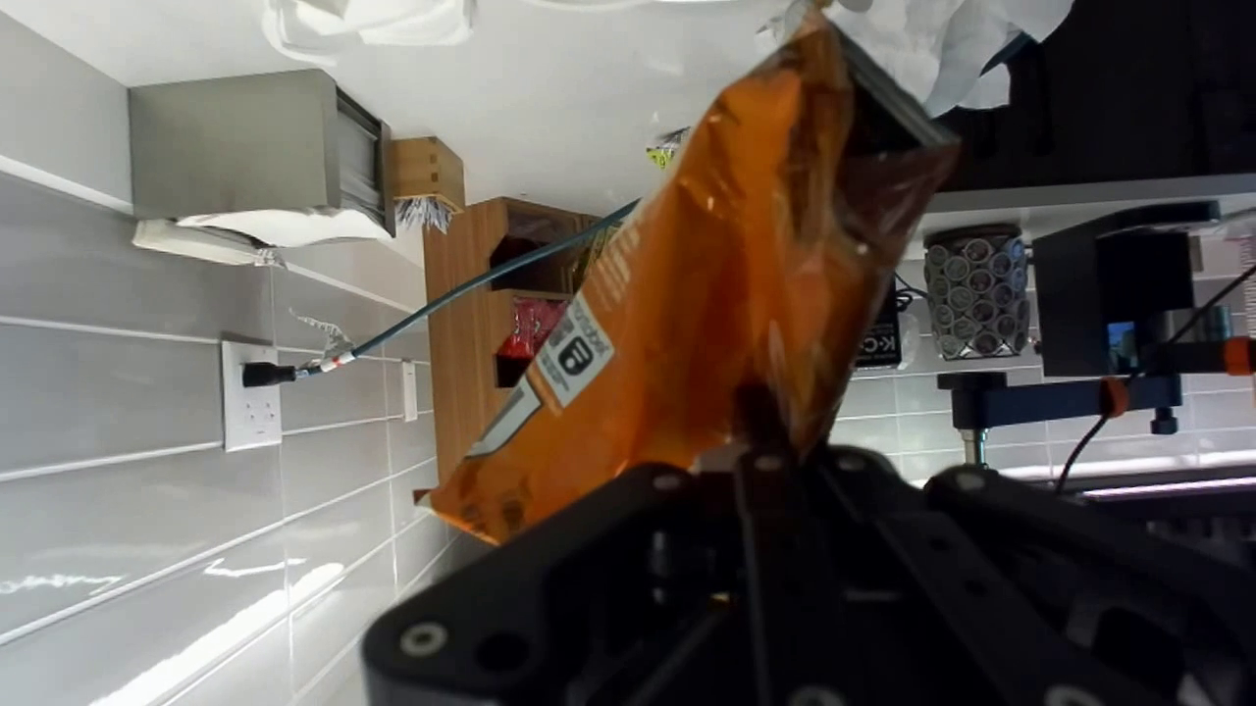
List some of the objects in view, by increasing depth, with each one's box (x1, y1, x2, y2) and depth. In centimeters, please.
gray box: [130, 70, 395, 235], 58.1 cm
small wooden box: [392, 137, 466, 214], 74.5 cm
white power socket: [222, 341, 283, 452], 78.5 cm
wooden shelf organizer: [424, 198, 598, 481], 104.5 cm

